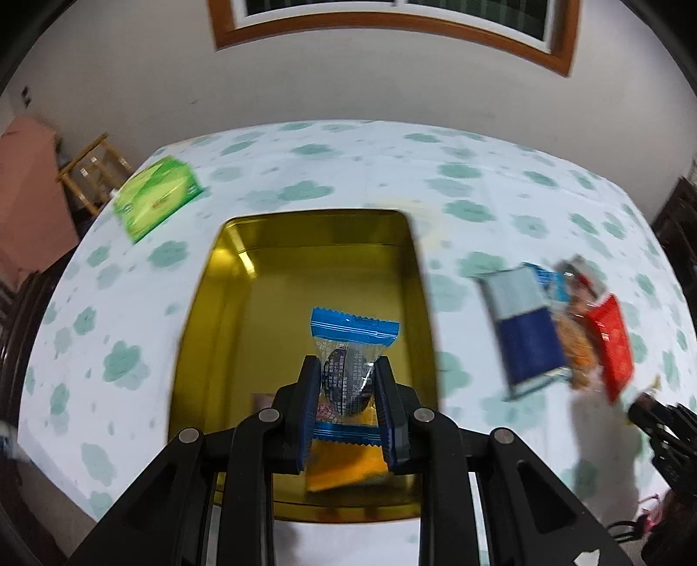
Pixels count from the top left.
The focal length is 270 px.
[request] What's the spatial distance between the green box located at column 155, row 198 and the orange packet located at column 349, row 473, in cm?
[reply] Roughly 39 cm in a straight line.
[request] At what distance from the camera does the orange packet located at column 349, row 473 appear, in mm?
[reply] Roughly 135 mm.
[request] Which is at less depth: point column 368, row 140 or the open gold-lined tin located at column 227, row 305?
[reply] The open gold-lined tin located at column 227, row 305 is closer.
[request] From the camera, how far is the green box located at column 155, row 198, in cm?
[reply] Its depth is about 28 cm.
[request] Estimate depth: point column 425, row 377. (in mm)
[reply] Roughly 177 mm from the viewpoint.
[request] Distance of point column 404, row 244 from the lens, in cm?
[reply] Somewhere near 24 cm.
